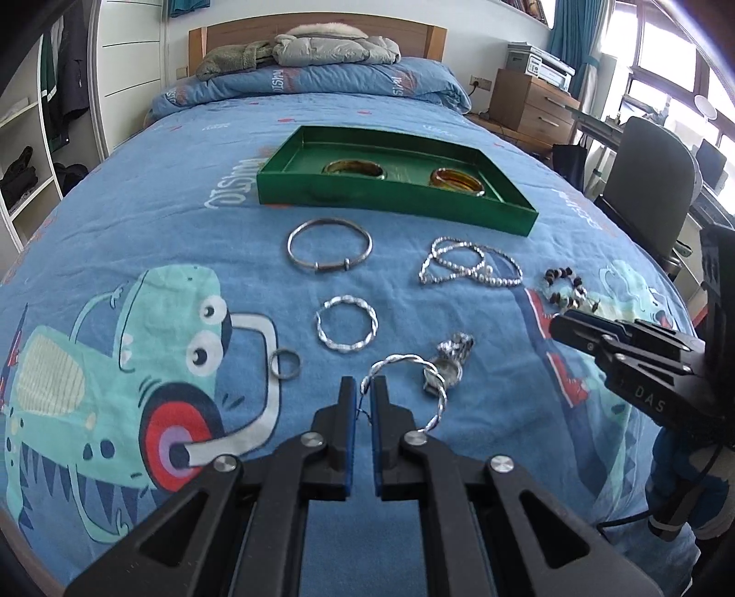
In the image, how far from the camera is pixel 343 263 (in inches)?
8.45

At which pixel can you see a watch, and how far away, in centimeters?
[448, 362], 17.2 centimeters

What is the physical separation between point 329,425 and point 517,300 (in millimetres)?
194

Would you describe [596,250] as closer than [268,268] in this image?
No

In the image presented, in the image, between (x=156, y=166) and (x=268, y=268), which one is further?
(x=156, y=166)

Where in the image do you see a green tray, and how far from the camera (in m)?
(396, 198), 0.258 m

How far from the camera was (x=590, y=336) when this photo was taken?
13.6 centimetres

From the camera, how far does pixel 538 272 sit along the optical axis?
0.791 feet

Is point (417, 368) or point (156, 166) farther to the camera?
point (156, 166)

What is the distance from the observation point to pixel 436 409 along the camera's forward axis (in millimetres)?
155

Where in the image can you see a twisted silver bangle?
[441,394]

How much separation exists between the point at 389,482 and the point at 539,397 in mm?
152

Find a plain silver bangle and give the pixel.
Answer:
(328, 268)

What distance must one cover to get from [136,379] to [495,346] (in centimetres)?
25.3

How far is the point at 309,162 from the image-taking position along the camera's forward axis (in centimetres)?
34.6

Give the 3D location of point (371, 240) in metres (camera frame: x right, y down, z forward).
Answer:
(0.006, -0.058, 0.236)

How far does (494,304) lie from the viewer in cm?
20.6

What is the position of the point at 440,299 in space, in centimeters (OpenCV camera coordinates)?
(5.7, -0.7, 20.4)

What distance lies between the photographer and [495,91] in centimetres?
139.1

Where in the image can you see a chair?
(651, 184)

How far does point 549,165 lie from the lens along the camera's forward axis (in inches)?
58.98

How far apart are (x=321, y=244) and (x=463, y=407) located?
6.57 inches

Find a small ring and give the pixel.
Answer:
(271, 365)
